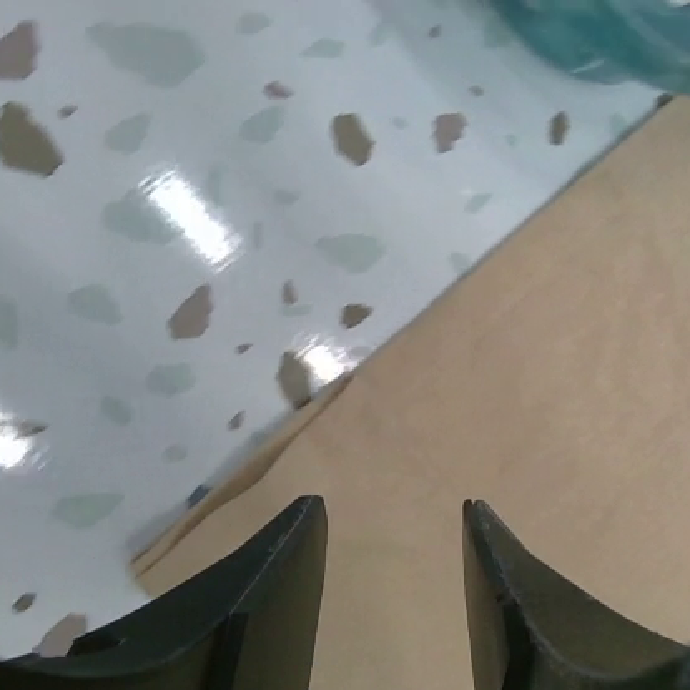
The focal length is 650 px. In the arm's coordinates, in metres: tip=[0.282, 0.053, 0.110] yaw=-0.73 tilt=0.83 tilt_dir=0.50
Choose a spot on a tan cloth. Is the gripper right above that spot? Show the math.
Tan cloth: at (670, 381)
Where the gripper would land: (310, 450)
Offset right in the picture ≈ 0.168 m
Offset up in the picture ≈ 0.024 m
Picture right, in the arm's axes = (cos(yaw), sin(yaw)) = (cos(-0.73), sin(-0.73)) = (0.745, -0.667)
Picture up, in the arm's axes = (-sin(yaw), cos(yaw)) = (0.667, 0.745)
Move = offset right × picture right + offset up × picture up = 0.168 × (0.745, -0.667) + 0.024 × (0.667, 0.745) = (0.141, -0.094) m
New position = tip + move = (0.282, 0.053) + (0.141, -0.094) = (0.423, -0.041) m
Distance to move = √(0.141² + (-0.094)²) = 0.169 m
Lined up (within 0.02 m)? 0.169 ≥ 0.02, so no
